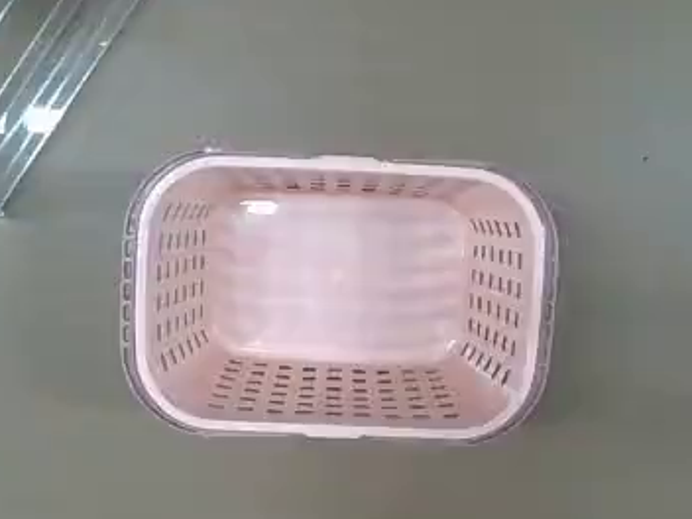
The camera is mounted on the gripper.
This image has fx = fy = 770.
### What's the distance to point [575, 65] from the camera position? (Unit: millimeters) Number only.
696

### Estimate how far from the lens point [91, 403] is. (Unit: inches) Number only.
27.9

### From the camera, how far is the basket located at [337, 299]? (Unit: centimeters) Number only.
70.1

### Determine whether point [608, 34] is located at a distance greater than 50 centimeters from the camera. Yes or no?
yes

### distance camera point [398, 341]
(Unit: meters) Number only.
0.705

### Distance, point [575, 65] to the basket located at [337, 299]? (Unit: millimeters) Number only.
302

